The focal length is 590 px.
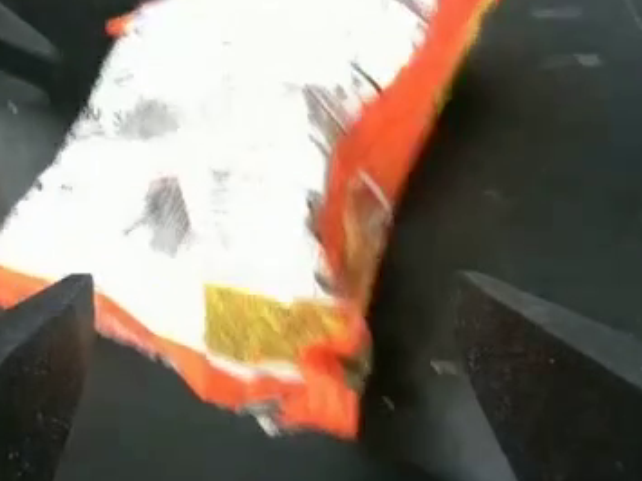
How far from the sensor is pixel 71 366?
0.293 feet

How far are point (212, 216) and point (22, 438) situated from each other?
0.060 metres

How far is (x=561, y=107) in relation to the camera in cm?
14.4

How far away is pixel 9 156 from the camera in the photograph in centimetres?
22.9

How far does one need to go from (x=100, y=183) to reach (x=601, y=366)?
0.380 ft

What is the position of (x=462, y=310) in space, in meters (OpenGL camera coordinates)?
(0.024, -0.012, -0.110)

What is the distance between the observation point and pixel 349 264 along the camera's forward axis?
0.116m

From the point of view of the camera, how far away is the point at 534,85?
5.82 inches

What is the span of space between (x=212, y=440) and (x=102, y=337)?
0.172 ft

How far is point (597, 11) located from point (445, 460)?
0.357ft

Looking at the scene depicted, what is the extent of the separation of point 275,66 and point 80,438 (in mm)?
126

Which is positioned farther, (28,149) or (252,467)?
(28,149)

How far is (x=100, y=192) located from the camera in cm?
14.4

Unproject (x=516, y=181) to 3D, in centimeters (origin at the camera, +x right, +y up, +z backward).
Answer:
(4.4, 1.4, -14.3)

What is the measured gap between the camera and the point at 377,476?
0.137 metres

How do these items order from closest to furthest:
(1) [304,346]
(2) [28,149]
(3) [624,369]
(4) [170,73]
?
(3) [624,369]
(1) [304,346]
(4) [170,73]
(2) [28,149]

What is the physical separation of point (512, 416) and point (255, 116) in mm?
73

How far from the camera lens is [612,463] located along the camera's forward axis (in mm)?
78

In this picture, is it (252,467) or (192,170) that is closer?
(192,170)

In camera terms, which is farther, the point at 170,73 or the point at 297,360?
the point at 170,73

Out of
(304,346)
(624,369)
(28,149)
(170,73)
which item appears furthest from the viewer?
(28,149)

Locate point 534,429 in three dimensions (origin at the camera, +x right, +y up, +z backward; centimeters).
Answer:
(3.0, -2.7, -9.1)

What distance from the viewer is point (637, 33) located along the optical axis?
142 mm
